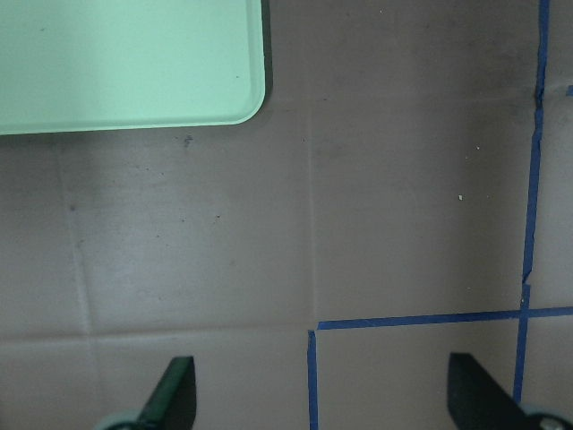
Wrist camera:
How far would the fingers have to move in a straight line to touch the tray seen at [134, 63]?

About 346 mm straight-line.

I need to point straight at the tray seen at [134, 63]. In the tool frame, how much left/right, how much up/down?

The gripper should go 160 mm left and 178 mm up.

